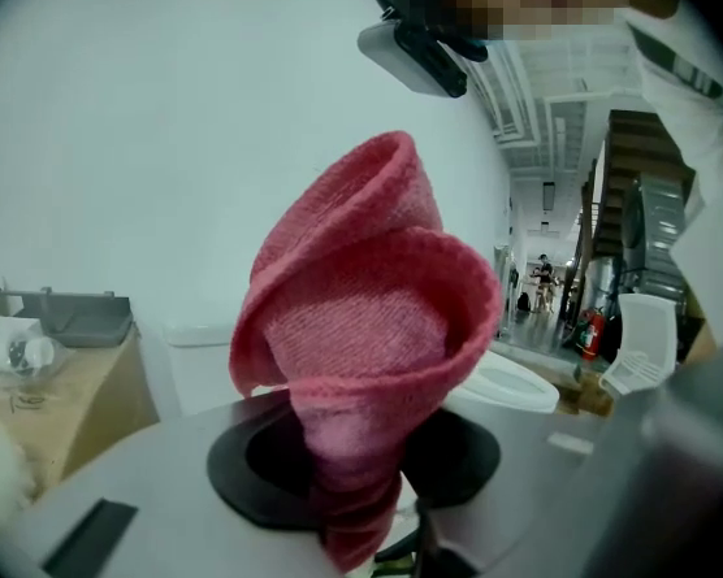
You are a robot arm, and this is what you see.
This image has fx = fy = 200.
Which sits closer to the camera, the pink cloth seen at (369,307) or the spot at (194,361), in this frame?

The pink cloth seen at (369,307) is the nearer one.

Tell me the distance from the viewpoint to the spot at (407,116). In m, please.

I'd say 0.710 m.

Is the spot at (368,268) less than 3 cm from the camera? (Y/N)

N

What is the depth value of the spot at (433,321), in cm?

7.3 cm, roughly.

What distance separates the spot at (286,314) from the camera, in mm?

69 mm or so.

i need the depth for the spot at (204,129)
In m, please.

The depth is 0.279 m.

